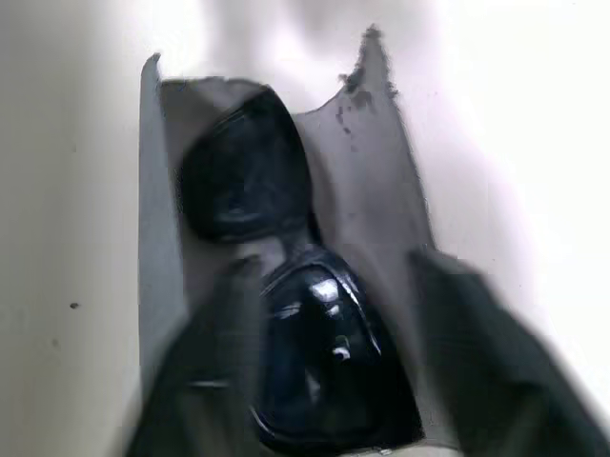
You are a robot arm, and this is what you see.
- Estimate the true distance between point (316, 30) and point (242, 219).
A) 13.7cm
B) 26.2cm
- A) 13.7cm
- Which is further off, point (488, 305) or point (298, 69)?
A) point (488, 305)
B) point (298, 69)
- B) point (298, 69)
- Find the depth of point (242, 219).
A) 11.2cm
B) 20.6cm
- A) 11.2cm
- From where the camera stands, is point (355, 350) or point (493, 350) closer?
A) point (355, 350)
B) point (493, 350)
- B) point (493, 350)
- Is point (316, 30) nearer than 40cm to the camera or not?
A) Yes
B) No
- A) Yes
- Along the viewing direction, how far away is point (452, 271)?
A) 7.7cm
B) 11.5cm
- A) 7.7cm
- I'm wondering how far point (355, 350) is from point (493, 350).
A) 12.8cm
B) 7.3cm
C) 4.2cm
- C) 4.2cm
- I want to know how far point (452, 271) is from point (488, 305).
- 1.1cm
